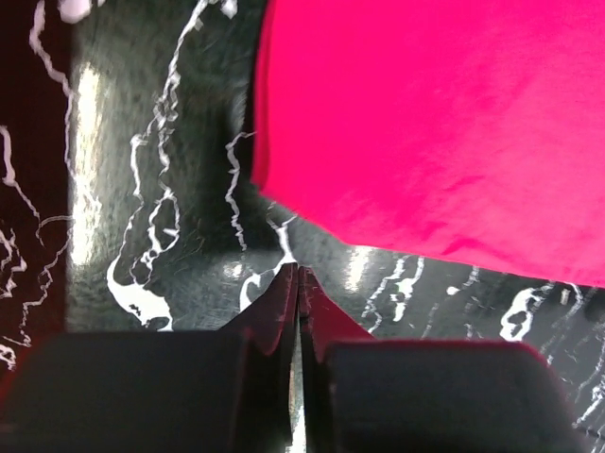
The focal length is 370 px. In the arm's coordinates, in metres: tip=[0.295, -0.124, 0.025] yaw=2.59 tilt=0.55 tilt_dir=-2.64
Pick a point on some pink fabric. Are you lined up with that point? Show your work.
Pink fabric: pixel (429, 127)
Going straight down, the gripper lands at: (287, 257)
Offset right in the picture ≈ 0.062 m
Offset up in the picture ≈ 0.056 m
Picture right, in the arm's axes = (cos(yaw), sin(yaw)) = (cos(2.59), sin(2.59)) = (-0.852, 0.524)
Picture up, in the arm's axes = (-sin(yaw), cos(yaw)) = (-0.524, -0.852)
Move = offset right · picture right + offset up · picture up = 0.062 · (-0.852, 0.524) + 0.056 · (-0.524, -0.852) = (-0.082, -0.015) m
Target = tip + move = (0.295, -0.124) + (-0.082, -0.015) = (0.213, -0.139) m
Length of the move = √((-0.082)² + (-0.015)²) = 0.083 m
Lined up (within 0.02 m)? 0.083 ≥ 0.02, so no
